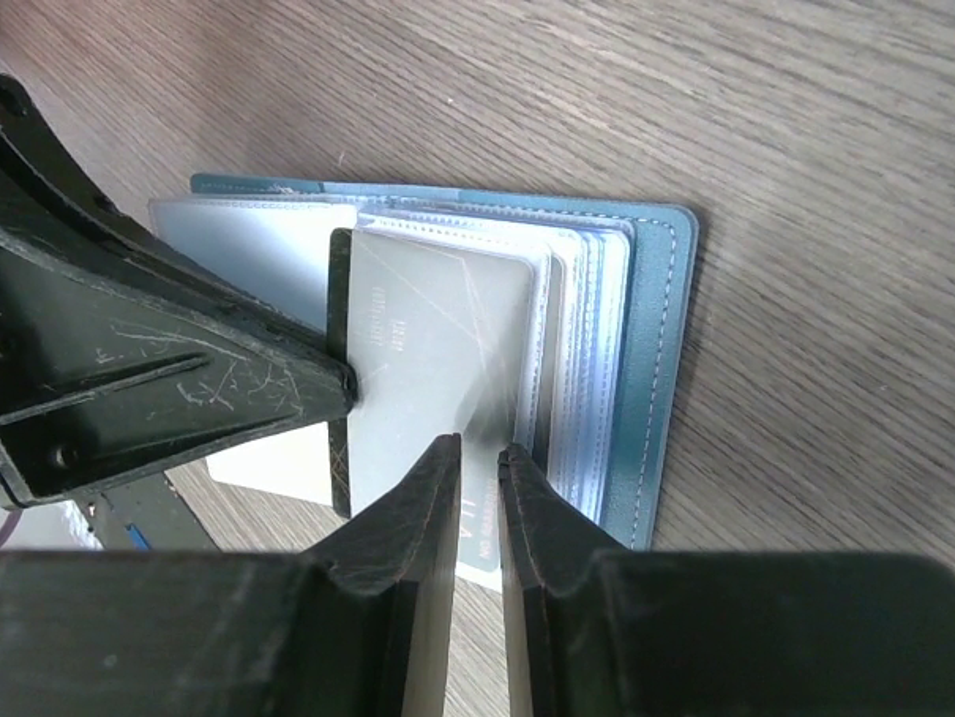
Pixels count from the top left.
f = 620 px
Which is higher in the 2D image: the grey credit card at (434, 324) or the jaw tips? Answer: In the 2D image, the grey credit card at (434, 324) appears higher than the jaw tips.
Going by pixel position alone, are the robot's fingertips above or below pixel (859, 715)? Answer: In the photo, the robot's fingertips are above pixel (859, 715).
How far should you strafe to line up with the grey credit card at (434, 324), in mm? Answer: The lateral move that lines the hand up with the grey credit card at (434, 324) is 10 mm to the left.
